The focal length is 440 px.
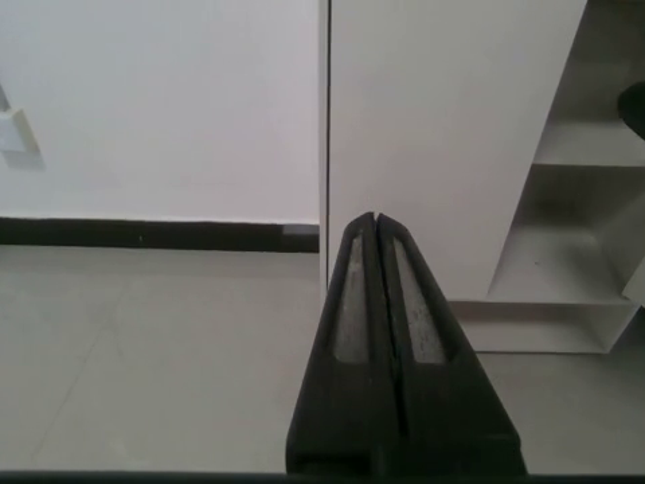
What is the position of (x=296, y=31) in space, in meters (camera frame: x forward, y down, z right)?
(0.575, -0.274, -0.035)

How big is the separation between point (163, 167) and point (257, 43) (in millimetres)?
246

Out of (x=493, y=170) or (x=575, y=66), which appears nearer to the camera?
(x=493, y=170)

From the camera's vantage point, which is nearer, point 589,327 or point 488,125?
point 488,125

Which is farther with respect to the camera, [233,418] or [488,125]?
[233,418]

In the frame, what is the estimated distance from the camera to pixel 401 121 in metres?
0.412

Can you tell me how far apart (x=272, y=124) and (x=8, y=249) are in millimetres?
525

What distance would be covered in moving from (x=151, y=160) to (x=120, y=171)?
0.186 feet

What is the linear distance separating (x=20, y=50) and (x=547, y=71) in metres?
0.654

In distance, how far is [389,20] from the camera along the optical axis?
35.9 centimetres

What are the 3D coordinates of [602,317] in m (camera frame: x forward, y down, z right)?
(0.640, 0.115, 0.422)

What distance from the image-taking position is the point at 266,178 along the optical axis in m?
0.705

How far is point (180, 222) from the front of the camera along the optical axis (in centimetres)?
75.0

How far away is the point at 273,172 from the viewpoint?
69.9cm

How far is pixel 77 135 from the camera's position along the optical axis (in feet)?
2.199

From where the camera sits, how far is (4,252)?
2.539 ft

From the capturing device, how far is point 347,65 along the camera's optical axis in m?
0.381

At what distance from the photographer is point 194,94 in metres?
0.629

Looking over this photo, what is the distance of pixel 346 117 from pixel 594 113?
0.406 metres

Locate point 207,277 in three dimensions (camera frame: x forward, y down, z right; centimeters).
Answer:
(73.8, 6.0, -19.2)

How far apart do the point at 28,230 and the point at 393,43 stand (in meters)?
0.703
